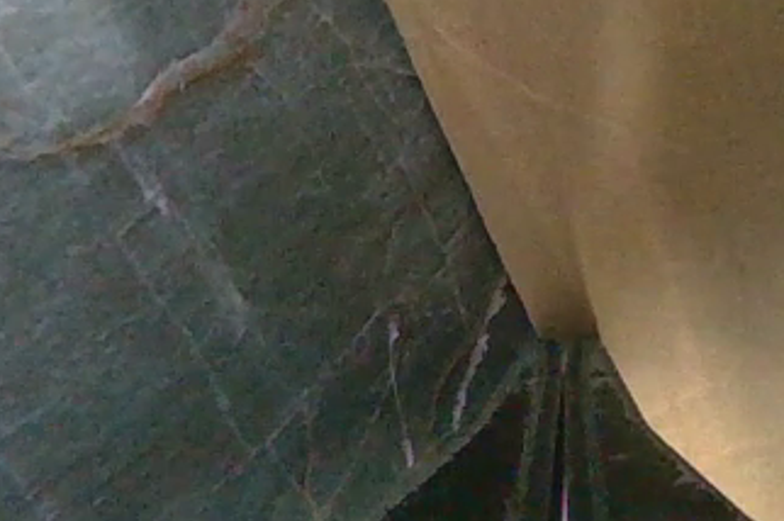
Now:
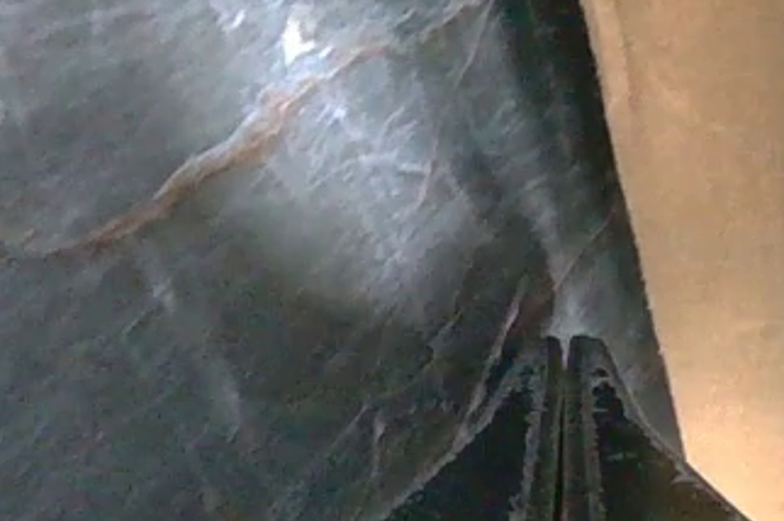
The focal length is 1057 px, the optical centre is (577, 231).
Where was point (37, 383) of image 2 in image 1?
[34, 284]
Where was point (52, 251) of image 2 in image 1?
[37, 156]
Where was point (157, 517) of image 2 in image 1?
[168, 415]
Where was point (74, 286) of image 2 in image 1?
[63, 189]
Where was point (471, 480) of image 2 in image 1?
on the gripper
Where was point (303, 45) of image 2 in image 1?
out of view
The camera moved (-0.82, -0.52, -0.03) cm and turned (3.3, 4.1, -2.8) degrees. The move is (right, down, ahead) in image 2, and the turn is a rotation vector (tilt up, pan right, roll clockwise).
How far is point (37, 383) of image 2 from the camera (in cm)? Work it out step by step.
In image 1: (34, 284)
Lens distortion: small
Without the rotation = (34, 284) rotated by (-3.3, -4.1, 2.8) degrees = (-71, 319)
Shift in x = -71 − 37 = -108 px
Pixels from centre = -71 − 577 = -648 px
Depth = (focal length × move right − pixels from centre × move ahead) / shift = (1057 × (-0.82) − (-648) × (-0.03)) / (-108) = (-866.74 − 19.44) / (-108) = -886.18 / (-108) = 8.2 cm
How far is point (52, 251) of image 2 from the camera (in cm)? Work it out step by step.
In image 1: (37, 156)
Lens distortion: small
Without the rotation = (37, 156) rotated by (-3.3, -4.1, 2.8) degrees = (-57, 186)
Shift in x = -57 − 52 = -109 px
Pixels from centre = -57 − 577 = -634 px
Depth = (focal length × move right − pixels from centre × move ahead) / shift = (1057 × (-0.82) − (-634) × (-0.03)) / (-109) = (-866.74 − 19.02) / (-109) = -885.76 / (-109) = 8.1 cm
